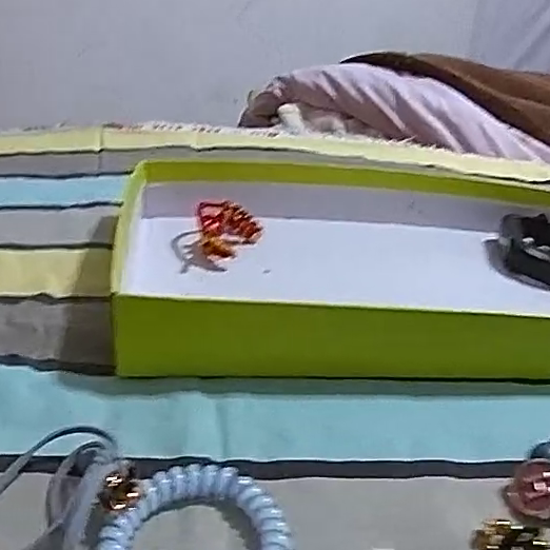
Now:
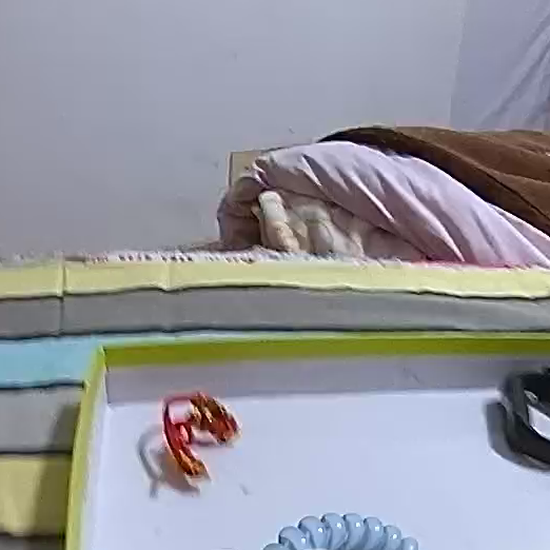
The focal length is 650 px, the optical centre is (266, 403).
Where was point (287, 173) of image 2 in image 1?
[305, 87]
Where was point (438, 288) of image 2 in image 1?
[444, 164]
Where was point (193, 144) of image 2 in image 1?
[212, 81]
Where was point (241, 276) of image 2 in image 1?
[263, 142]
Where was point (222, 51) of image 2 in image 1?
out of view
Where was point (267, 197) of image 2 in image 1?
[285, 109]
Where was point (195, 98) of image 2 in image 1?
[216, 36]
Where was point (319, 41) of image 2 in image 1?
out of view
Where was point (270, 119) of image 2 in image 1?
[288, 61]
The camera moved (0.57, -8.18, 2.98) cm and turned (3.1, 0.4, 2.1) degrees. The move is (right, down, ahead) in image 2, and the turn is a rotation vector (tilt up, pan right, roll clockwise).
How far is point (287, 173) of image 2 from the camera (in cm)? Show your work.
In image 1: (305, 87)
Lens distortion: too large to triangulate
Depth by eye ≈ 72.4 cm
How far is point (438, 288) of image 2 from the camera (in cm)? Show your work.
In image 1: (444, 164)
Lens distortion: too large to triangulate
Depth by eye ≈ 44.4 cm
